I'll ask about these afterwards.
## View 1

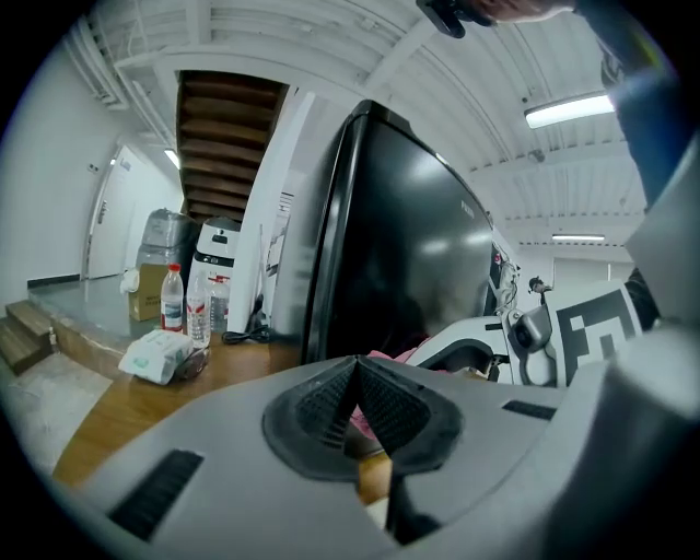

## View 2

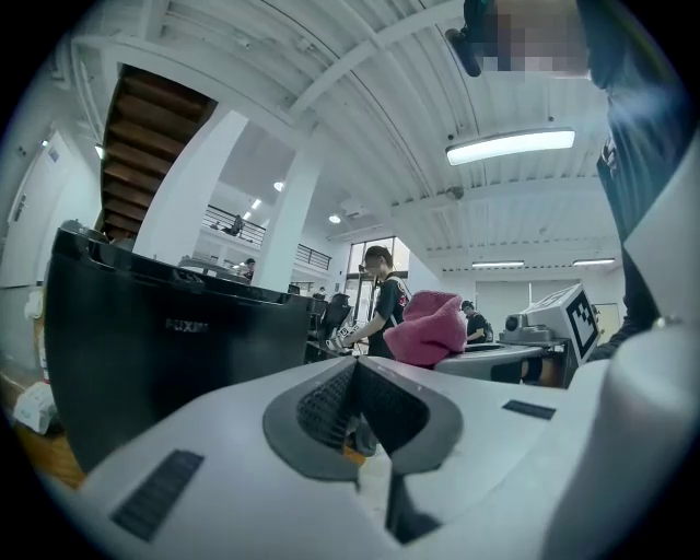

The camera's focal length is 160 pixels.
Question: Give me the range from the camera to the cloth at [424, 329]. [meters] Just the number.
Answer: 0.12

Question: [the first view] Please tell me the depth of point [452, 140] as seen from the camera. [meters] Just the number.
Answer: 1.60

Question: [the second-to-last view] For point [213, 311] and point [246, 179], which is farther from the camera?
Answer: point [246, 179]

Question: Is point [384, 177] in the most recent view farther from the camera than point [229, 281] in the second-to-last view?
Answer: yep

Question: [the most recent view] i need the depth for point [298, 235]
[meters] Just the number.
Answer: 1.27

